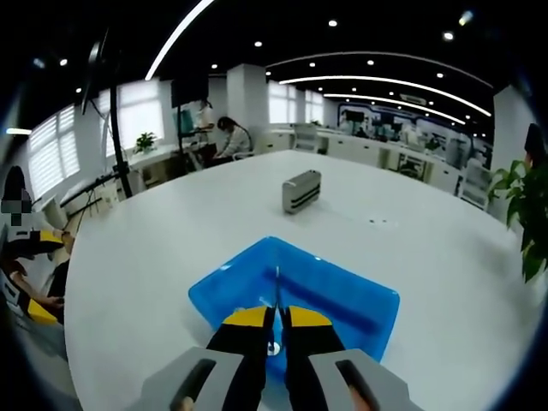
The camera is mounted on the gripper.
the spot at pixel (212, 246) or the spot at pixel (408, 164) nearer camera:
spot at pixel (212, 246)
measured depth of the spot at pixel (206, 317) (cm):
13.4
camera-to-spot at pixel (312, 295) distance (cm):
19.5
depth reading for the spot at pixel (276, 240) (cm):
21.4
